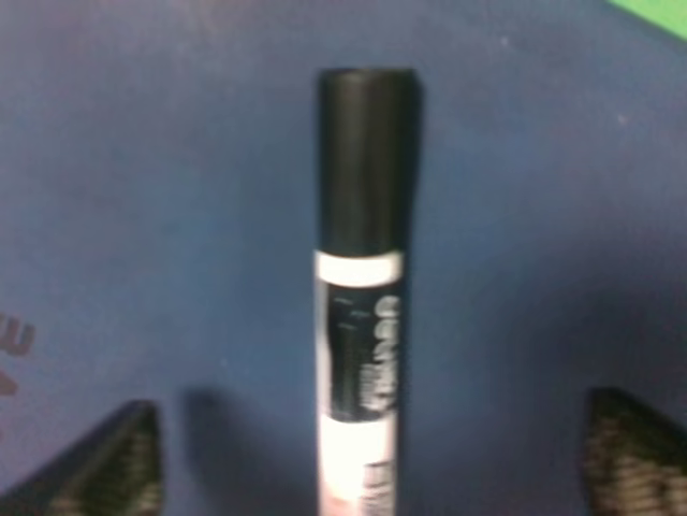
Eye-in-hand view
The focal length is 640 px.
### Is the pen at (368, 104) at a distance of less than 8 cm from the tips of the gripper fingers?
yep

